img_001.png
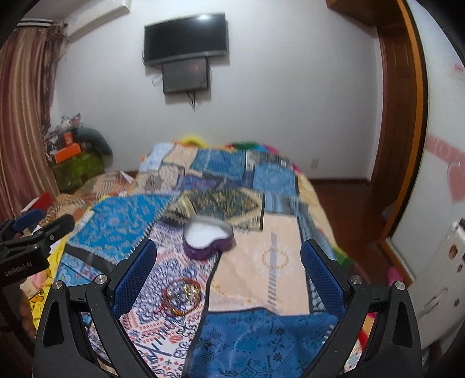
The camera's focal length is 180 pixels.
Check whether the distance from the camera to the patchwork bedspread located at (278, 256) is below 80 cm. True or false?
True.
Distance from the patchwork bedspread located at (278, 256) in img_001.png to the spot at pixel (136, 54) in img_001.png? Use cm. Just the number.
187.1
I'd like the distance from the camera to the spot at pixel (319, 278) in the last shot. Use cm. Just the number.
8.3
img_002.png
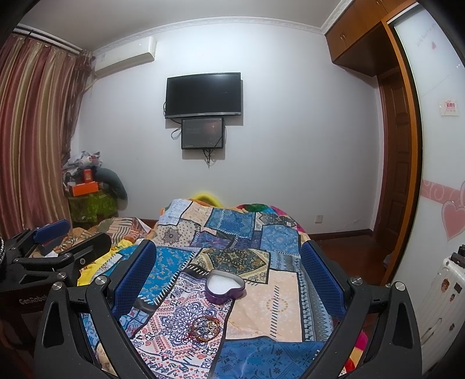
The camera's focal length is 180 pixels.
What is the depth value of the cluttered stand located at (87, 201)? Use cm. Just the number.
133.6
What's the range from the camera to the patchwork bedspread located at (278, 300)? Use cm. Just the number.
38.1
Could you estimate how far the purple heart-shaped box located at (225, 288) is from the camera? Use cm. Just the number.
39.6
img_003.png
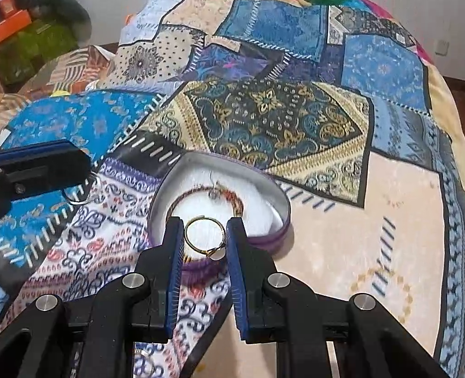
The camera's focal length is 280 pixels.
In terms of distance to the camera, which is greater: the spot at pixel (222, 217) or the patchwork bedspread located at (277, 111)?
patchwork bedspread located at (277, 111)
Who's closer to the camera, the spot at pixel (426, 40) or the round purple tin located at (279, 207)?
round purple tin located at (279, 207)
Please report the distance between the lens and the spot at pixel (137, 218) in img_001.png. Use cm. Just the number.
41.4
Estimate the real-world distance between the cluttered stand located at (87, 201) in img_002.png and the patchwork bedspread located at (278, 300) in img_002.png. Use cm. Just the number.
175.6
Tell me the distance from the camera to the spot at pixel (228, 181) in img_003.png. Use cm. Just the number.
21.8
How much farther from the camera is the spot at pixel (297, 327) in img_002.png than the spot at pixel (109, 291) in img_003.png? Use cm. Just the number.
21.2
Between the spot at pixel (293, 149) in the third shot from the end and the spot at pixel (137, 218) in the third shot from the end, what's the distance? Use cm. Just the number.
157.5
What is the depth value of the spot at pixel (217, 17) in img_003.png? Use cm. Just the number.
61.3
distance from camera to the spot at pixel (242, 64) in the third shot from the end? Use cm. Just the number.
124.4
